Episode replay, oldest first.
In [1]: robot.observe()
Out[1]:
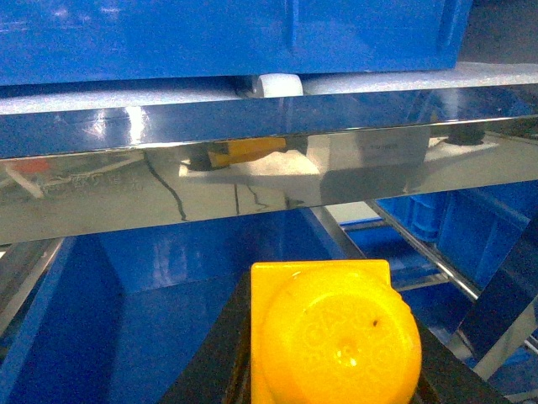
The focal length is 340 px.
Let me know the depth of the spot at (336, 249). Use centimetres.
43.3 cm.
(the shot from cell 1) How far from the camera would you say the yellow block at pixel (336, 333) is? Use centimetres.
6.1 cm.
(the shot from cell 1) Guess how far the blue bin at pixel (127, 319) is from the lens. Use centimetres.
56.1 cm.
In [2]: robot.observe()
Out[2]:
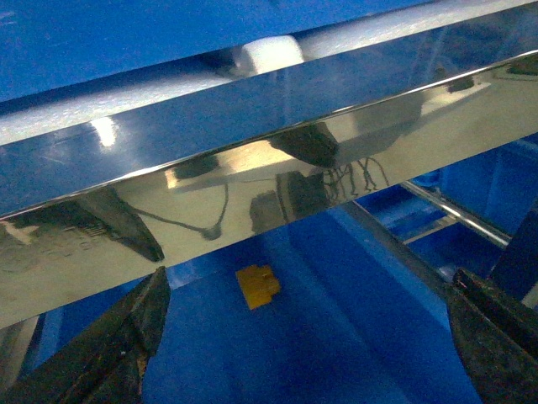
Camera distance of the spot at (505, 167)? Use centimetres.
54.3 cm.
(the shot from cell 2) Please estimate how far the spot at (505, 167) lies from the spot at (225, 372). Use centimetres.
53.1 cm.
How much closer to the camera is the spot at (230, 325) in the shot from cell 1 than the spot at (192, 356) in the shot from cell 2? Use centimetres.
42.1 cm.
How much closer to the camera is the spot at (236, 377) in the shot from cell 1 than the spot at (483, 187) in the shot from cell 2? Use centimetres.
54.1 cm.
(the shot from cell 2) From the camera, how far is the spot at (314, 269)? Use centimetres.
56.8 cm.
